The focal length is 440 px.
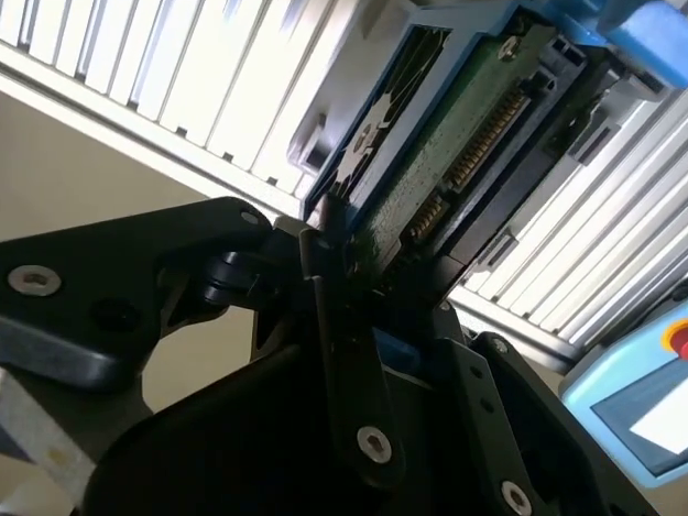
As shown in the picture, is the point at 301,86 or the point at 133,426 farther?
the point at 301,86

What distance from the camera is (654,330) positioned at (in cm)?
38.7

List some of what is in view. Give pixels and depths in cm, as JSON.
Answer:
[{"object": "disk", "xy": [456, 135], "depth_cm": 11.1}]

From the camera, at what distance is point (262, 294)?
0.367 ft

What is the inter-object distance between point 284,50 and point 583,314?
14.27 inches

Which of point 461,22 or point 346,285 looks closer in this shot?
point 346,285

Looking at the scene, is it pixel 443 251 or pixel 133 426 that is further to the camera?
pixel 443 251

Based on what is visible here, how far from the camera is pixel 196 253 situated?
0.096 m

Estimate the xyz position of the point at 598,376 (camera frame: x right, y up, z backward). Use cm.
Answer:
(24.1, -11.3, -41.1)

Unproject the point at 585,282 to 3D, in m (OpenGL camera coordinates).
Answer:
(0.225, -0.023, -0.405)

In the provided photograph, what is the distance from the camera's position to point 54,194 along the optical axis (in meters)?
0.375

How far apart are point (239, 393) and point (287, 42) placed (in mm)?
298

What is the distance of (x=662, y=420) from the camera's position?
450mm

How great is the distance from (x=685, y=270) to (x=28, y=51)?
57.6cm

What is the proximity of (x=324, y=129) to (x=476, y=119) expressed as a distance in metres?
0.237

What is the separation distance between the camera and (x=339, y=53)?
0.308 meters

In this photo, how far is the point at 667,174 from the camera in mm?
351

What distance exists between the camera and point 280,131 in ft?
1.130
